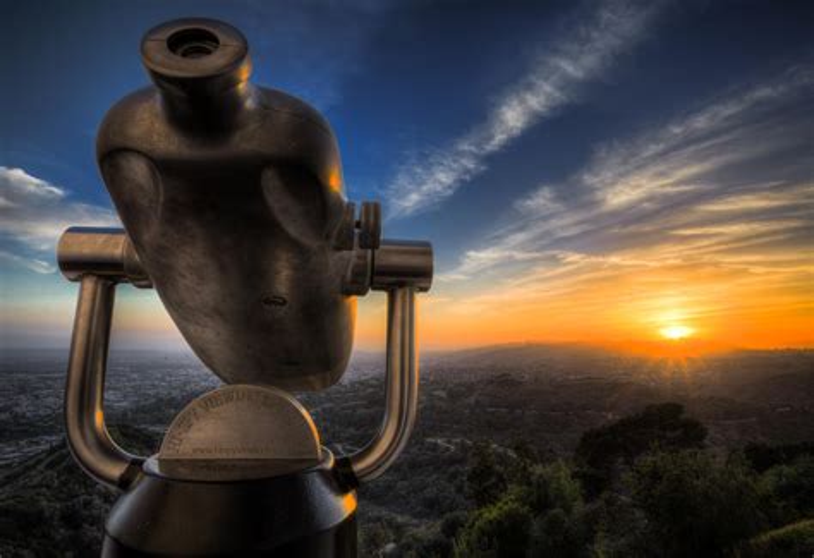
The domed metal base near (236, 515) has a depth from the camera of 67.2 cm.
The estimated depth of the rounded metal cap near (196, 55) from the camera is 59.7 cm.
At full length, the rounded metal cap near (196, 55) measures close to 9.4 cm.
